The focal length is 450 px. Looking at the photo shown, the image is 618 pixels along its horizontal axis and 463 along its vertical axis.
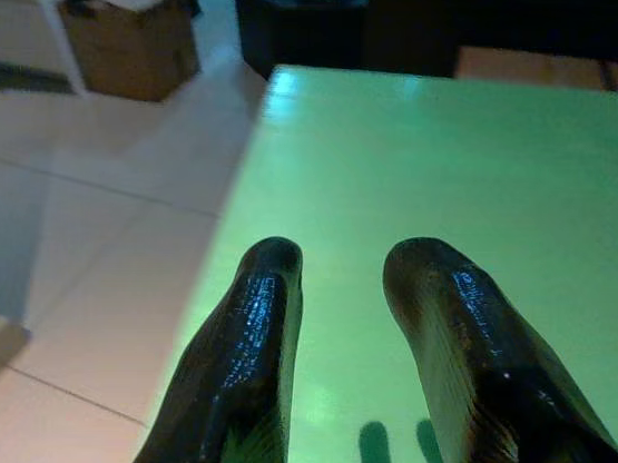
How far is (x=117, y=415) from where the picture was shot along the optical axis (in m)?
0.794

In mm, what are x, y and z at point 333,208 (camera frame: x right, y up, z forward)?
(21, 19, 381)

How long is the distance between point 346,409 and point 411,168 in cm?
23.5

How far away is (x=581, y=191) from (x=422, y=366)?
386mm

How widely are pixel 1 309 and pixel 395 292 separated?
1.068 meters

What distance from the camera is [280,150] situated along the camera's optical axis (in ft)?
1.425

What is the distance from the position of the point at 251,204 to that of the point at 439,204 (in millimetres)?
162

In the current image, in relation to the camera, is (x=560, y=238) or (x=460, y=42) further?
(x=460, y=42)

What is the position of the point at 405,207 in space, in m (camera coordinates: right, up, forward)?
(0.082, 0.021, 0.382)

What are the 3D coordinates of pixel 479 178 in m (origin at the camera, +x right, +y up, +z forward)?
(0.156, 0.049, 0.409)

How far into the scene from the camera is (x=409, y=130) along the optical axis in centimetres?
45.9

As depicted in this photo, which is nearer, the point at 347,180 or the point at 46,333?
the point at 347,180

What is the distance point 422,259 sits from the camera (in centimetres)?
8.5

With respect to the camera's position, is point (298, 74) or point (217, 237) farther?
point (298, 74)

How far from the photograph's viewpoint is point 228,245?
353mm

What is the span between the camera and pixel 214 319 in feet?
0.230

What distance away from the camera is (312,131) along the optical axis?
45.6 centimetres

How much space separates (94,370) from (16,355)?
16.6 centimetres

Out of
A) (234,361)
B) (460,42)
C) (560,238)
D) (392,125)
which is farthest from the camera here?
(460,42)

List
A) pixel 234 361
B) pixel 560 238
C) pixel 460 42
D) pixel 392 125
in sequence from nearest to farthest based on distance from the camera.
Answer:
pixel 234 361 < pixel 560 238 < pixel 392 125 < pixel 460 42

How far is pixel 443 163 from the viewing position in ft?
1.390

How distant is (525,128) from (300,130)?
9.30 inches

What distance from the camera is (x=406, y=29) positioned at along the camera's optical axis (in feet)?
2.772
